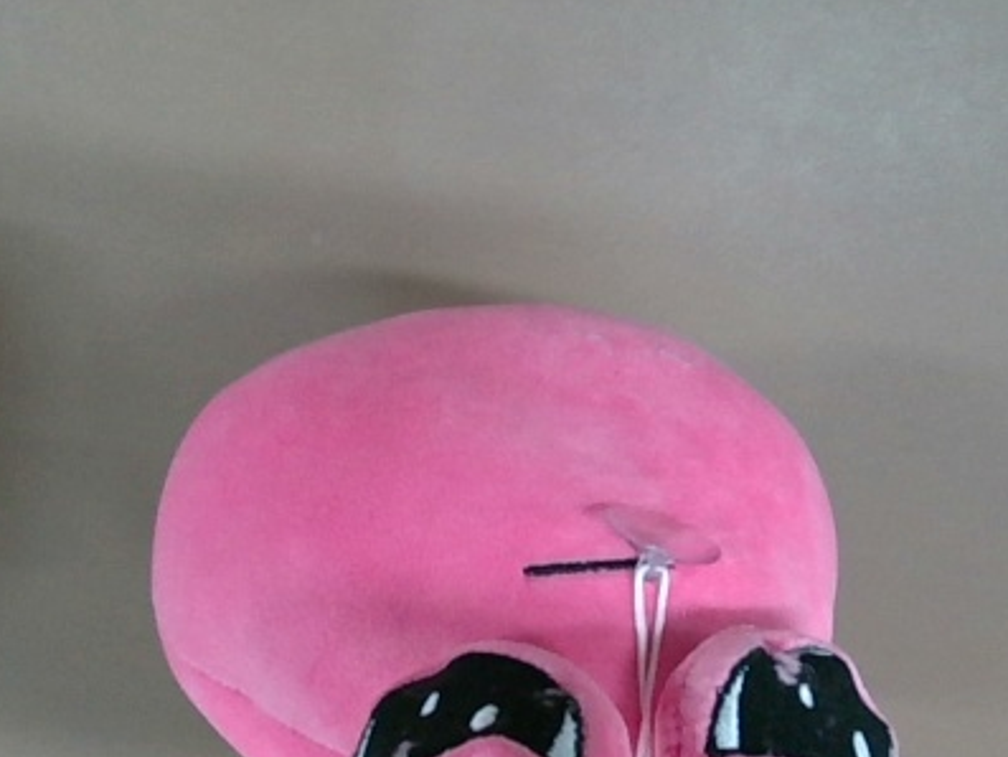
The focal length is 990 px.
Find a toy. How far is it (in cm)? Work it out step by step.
Location: (491, 555)
Edges: (157, 593), (831, 624)
Apparent size = √((831 - 157)² + (624 - 593)²) = 675 px
Real size ≈ 15.7 cm
Depth = focal length × real size / apparent size = 990 × 15.7 / 675 = 23.0 cm
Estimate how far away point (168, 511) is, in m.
0.238
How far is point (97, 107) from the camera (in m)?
0.409
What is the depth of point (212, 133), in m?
0.411
